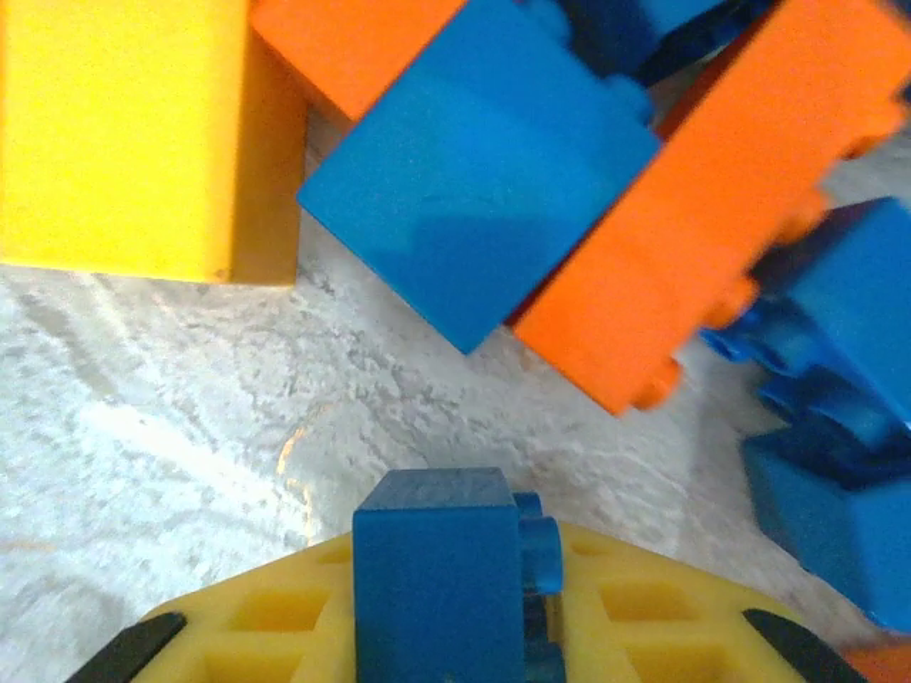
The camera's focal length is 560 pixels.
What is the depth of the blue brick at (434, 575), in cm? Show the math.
True size ≈ 2.5 cm
Opposite edges: (353, 575), (562, 575)
Size in the image = 562 − 353 = 209 px
Depth = focal length × true size / size in the image = 560 × 2.5 / 209 = 6.7 cm
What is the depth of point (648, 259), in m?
0.07
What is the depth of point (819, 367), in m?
0.08
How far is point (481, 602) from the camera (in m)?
0.06
